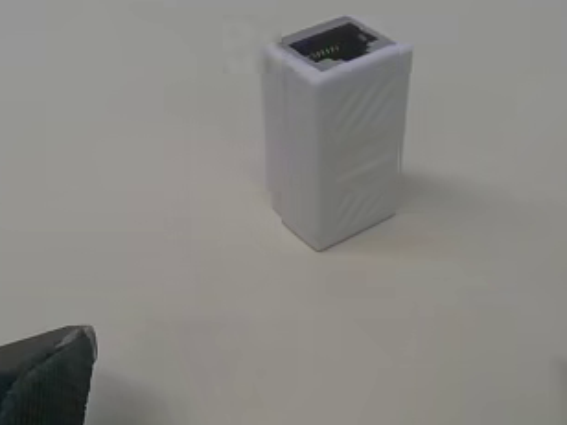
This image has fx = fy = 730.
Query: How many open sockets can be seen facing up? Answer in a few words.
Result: Just one.
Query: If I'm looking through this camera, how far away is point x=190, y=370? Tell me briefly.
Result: It's 0.109 m away.
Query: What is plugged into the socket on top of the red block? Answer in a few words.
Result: The block is white, and nothing's plugged in.
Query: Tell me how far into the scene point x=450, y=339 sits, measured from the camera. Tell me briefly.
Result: Roughly 0.112 m from the viewpoint.
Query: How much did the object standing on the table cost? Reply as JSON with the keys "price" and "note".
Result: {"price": null, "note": "The photo doesn't show what it cost."}
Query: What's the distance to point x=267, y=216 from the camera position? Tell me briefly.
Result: It's roughly 0.138 m from the lens.
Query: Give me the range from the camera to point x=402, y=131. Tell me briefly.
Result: Depth: 0.124 m.
